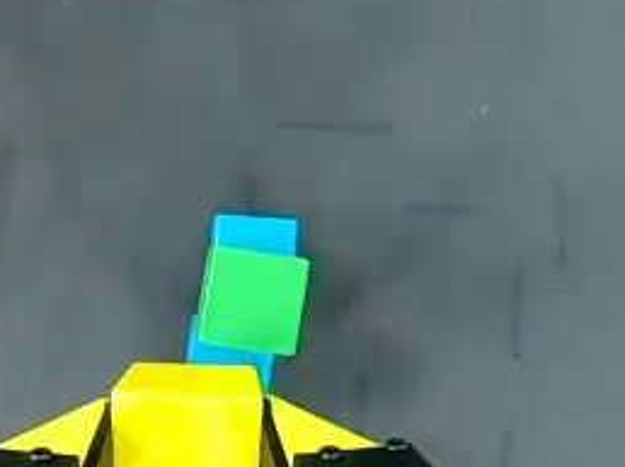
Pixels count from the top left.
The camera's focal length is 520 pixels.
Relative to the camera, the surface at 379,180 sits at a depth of 0.22 m.
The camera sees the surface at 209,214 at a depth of 0.21 m.
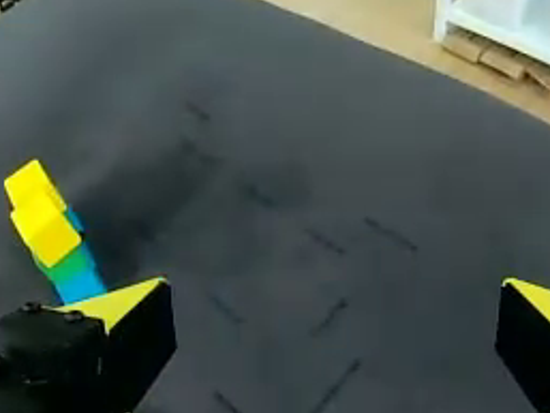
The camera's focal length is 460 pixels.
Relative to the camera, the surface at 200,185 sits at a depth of 0.37 m.
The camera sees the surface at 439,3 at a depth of 1.47 m.
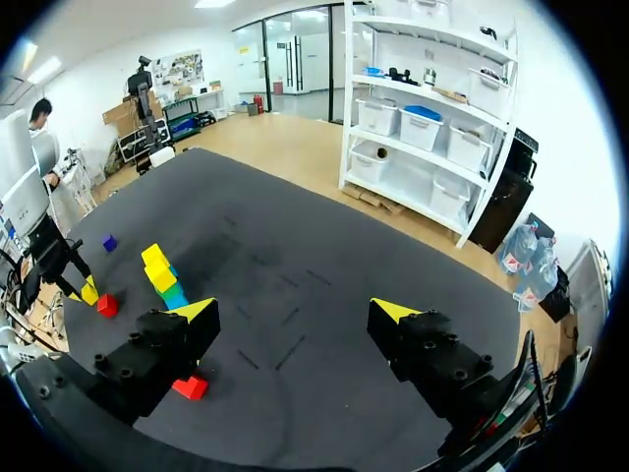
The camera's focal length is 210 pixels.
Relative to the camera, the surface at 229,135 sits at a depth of 2.87 m.
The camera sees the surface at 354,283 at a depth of 0.31 m.
